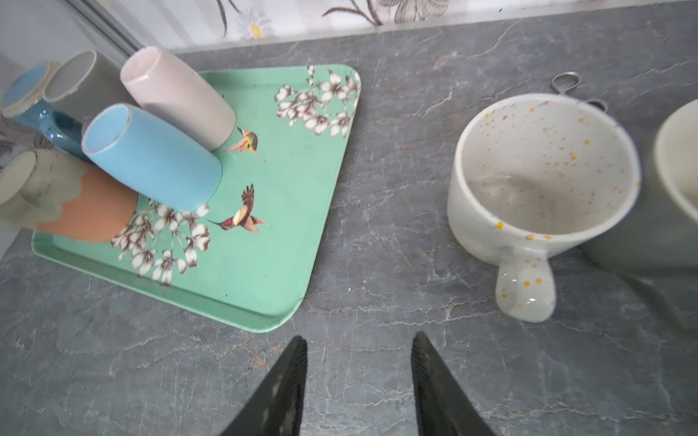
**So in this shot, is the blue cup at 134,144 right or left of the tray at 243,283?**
left

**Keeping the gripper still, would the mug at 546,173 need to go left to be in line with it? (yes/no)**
yes

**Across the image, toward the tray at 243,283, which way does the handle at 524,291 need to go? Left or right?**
left

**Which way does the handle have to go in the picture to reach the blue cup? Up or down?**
up

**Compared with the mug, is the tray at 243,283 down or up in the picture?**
down

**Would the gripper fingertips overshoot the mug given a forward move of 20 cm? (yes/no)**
yes

